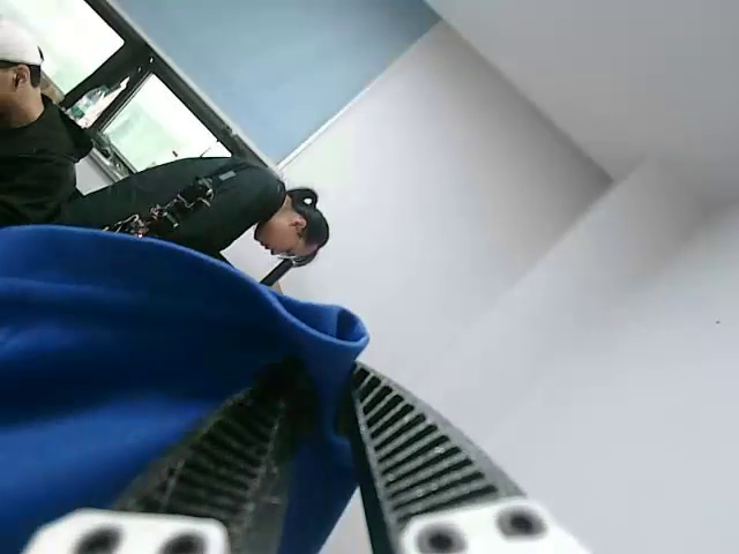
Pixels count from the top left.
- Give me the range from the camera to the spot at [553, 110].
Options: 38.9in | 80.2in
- 80.2in
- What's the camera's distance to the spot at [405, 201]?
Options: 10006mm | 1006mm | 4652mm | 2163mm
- 2163mm
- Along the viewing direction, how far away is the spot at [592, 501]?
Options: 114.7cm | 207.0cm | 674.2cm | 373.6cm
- 114.7cm
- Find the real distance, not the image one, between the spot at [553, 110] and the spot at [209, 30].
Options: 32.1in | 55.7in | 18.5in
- 55.7in
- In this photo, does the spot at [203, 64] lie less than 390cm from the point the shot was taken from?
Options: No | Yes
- Yes
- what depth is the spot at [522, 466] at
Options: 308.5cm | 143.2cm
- 143.2cm
